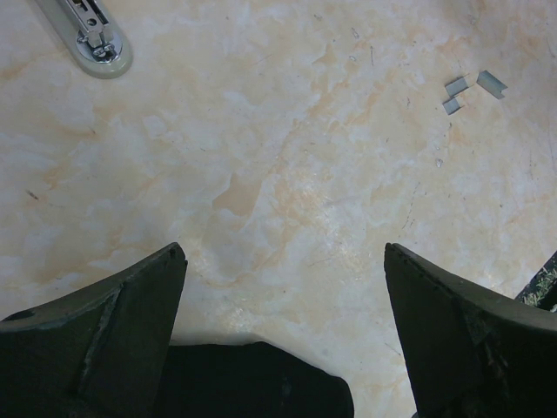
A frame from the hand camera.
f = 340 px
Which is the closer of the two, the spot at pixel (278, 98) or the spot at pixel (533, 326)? spot at pixel (533, 326)
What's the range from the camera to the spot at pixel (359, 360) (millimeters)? 283
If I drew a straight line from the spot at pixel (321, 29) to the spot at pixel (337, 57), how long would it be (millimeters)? 28
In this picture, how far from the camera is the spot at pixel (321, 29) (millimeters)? 300
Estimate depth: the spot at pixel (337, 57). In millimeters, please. 302
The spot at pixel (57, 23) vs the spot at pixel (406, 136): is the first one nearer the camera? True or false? true
